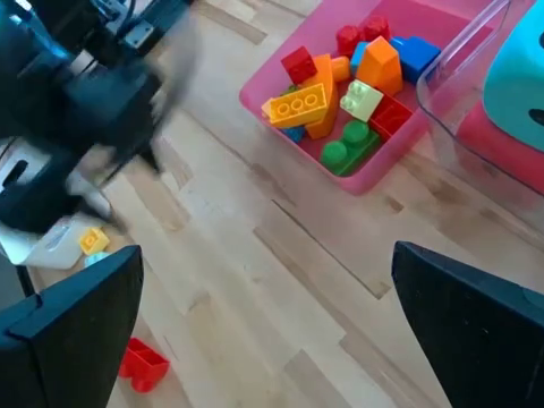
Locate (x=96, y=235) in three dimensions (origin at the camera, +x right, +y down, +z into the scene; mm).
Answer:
(-253, 45, 513)

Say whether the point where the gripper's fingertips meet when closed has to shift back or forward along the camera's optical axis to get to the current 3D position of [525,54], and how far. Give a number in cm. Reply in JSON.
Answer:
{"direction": "forward", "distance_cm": 11.7}

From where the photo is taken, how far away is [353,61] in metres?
0.432

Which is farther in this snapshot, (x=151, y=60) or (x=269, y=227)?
(x=151, y=60)

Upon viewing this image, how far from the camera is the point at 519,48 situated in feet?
0.755

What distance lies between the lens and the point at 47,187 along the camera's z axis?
251mm

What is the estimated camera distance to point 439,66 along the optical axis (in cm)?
32.7

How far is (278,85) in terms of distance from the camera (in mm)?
463

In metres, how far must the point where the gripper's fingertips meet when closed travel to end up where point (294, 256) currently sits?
0.307

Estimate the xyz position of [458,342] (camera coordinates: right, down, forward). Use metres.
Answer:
(0.043, 0.032, 0.088)

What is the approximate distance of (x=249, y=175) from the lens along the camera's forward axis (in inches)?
18.65

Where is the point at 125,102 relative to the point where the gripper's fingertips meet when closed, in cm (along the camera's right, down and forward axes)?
(-10.3, -8.8, 13.6)

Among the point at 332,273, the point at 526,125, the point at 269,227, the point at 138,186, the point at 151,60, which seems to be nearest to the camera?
the point at 526,125

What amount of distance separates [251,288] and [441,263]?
340 millimetres

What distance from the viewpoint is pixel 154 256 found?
1.600 feet

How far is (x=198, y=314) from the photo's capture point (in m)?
0.432

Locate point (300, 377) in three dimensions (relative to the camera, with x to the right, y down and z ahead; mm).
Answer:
(28, 172, 367)

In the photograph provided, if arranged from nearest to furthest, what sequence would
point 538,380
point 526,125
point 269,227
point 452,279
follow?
1. point 538,380
2. point 452,279
3. point 526,125
4. point 269,227

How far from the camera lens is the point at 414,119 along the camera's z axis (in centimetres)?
36.2

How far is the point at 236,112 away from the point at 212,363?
1.073 ft

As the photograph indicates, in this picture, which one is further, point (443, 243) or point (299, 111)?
point (299, 111)

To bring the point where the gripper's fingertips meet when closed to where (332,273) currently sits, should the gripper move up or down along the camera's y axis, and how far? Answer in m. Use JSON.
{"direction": "down", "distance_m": 0.054}

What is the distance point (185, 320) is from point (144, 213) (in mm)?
172

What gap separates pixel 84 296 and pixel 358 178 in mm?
328

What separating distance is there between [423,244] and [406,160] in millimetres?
91

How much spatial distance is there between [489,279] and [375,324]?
0.293 metres

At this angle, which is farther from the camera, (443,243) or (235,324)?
(235,324)
